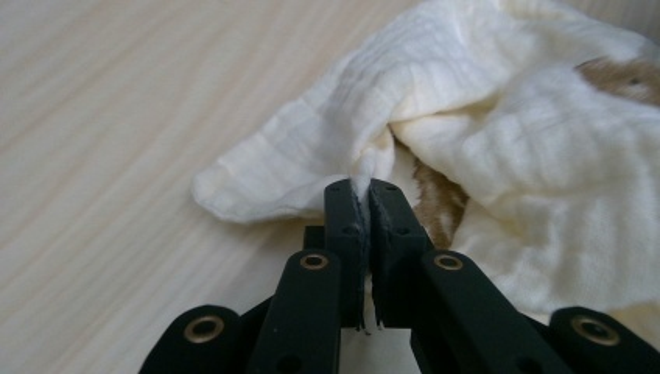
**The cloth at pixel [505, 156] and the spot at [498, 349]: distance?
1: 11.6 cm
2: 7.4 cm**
2

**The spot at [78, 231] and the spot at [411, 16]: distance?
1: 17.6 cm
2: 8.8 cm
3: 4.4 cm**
1

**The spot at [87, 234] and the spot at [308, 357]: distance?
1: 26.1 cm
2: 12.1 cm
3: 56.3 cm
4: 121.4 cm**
2

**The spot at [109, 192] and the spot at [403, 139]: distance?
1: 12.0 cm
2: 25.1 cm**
1

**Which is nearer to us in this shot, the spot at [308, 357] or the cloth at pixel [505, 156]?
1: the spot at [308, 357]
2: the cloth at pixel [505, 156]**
1

